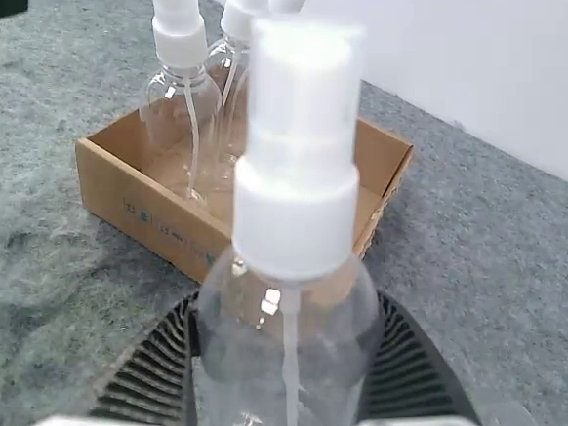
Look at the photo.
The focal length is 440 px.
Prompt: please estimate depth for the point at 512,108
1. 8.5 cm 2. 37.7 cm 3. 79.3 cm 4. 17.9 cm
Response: 2. 37.7 cm

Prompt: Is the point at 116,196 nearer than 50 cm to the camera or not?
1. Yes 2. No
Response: 1. Yes

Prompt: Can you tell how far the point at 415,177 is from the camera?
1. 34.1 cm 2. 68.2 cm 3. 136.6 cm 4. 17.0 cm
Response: 1. 34.1 cm

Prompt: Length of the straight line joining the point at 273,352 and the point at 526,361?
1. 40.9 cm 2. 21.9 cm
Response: 2. 21.9 cm

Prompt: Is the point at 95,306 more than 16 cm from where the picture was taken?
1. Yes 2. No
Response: 1. Yes

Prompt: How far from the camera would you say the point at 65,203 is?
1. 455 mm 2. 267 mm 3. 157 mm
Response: 2. 267 mm

